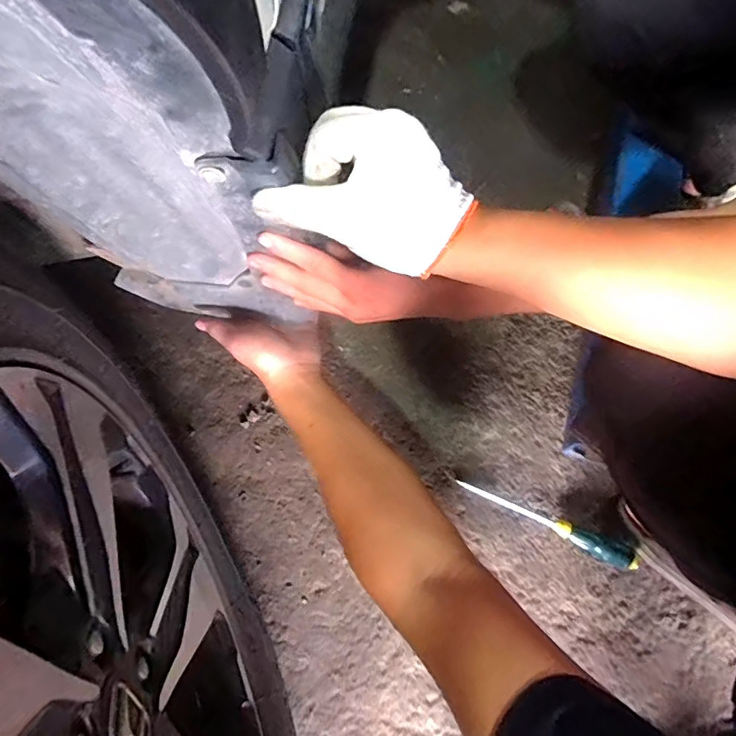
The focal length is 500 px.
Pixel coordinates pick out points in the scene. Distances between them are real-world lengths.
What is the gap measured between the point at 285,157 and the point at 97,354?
0.801 feet

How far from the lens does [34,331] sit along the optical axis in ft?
1.086

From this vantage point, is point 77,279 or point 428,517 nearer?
point 428,517

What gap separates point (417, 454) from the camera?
0.707 m

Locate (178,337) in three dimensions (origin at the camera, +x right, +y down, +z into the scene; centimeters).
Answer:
(-29.4, -4.8, 77.3)

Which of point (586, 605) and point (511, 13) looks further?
point (511, 13)

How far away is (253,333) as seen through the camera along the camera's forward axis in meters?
0.522

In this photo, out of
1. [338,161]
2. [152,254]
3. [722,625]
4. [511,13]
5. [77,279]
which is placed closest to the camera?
[338,161]

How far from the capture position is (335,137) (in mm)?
303

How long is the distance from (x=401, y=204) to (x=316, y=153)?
0.201ft

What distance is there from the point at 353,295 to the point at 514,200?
2.238ft

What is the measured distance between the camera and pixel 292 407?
0.486 m

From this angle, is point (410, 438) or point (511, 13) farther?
point (511, 13)

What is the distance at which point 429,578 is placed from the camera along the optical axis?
38.1 cm

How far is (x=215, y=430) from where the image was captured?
0.724 metres

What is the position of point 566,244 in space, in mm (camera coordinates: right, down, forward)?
(125, -77, 313)

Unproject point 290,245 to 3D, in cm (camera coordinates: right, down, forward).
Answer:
(-6.0, -9.4, 38.3)

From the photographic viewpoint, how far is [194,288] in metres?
0.529

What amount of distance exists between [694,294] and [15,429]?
0.411 m

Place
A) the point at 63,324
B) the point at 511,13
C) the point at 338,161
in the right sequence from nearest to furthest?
the point at 338,161 → the point at 63,324 → the point at 511,13

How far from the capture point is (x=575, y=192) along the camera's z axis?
2.928 ft

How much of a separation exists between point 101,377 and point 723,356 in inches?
18.41

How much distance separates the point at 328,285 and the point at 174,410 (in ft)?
1.416
